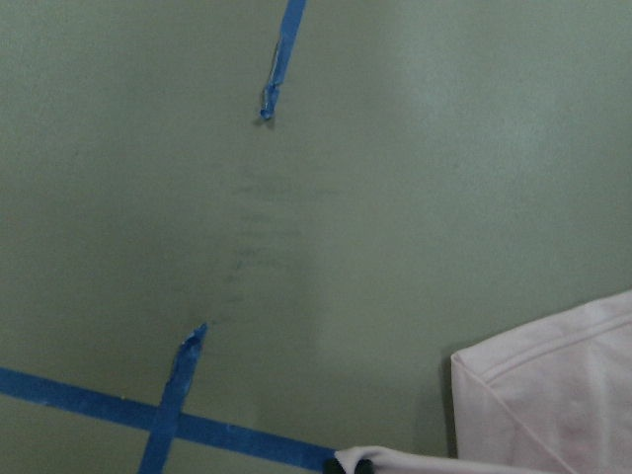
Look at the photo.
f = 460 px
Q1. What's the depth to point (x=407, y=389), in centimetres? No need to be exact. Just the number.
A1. 21

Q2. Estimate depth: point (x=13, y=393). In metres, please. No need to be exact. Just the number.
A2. 0.19

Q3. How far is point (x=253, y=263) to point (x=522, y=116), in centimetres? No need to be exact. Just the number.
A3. 17

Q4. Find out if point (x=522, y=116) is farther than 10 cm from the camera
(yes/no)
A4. yes

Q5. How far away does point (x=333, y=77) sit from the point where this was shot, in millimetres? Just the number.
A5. 253

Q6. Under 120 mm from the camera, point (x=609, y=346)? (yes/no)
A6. no

